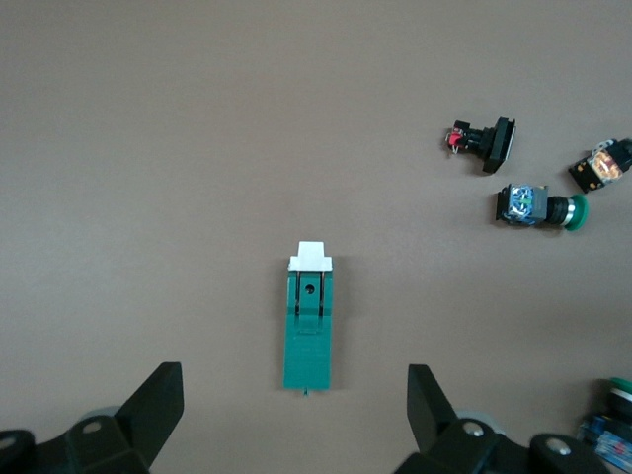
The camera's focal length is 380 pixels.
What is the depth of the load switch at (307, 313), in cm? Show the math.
Real size ≈ 13.7 cm
Edge pixels: (306, 393), (309, 242)
Size in pixels = √((309 - 306)² + (393 - 242)²) = 151 px
Depth = focal length × real size / size in pixels = 380 × 13.7 / 151 = 34.5 cm
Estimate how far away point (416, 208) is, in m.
0.409
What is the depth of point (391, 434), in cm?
36.7
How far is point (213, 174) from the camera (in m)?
0.410
